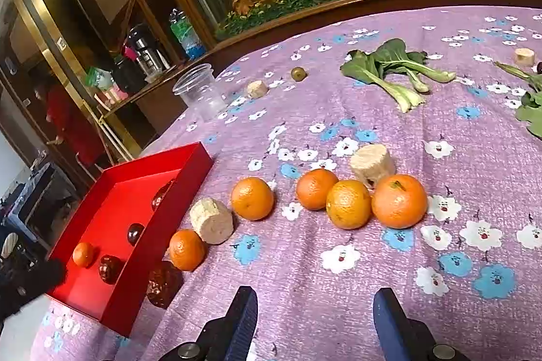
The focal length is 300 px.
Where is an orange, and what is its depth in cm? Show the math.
Pixel: (348, 202)
Endpoints: (348, 180), (348, 229)
Apparent size = 229 - 180 = 49 px
Actual size ≈ 3.3 cm
Depth = focal length * actual size / apparent size = 300 * 3.3 / 49 = 20.2 cm
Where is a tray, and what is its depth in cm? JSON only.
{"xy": [117, 200], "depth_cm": 38.5}
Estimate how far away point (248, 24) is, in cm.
122.1
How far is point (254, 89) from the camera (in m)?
0.438
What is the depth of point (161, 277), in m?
0.221
